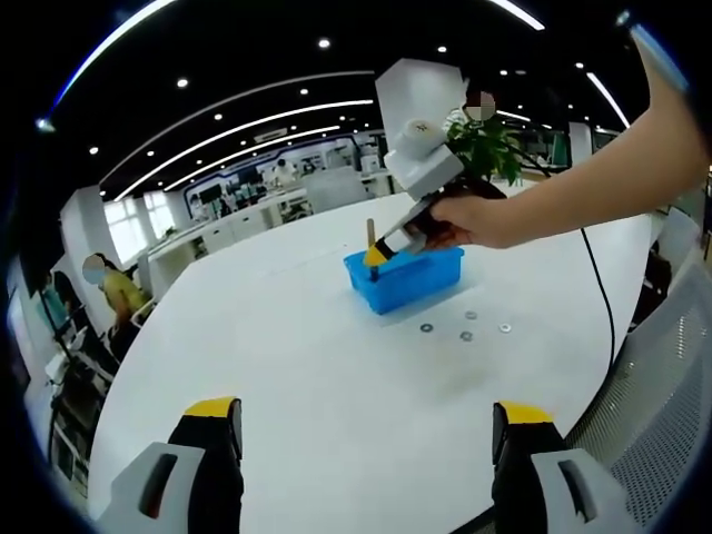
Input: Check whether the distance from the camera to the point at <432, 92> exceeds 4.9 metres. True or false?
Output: False.
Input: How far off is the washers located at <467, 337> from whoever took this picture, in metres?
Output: 0.26 metres, roughly.
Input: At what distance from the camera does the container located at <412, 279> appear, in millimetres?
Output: Looks like 325 millimetres.
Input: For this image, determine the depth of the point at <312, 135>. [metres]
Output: 4.18 metres, roughly.
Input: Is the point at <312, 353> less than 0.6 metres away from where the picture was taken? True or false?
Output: True.
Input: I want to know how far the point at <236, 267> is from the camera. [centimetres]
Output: Roughly 65 centimetres from the viewpoint.
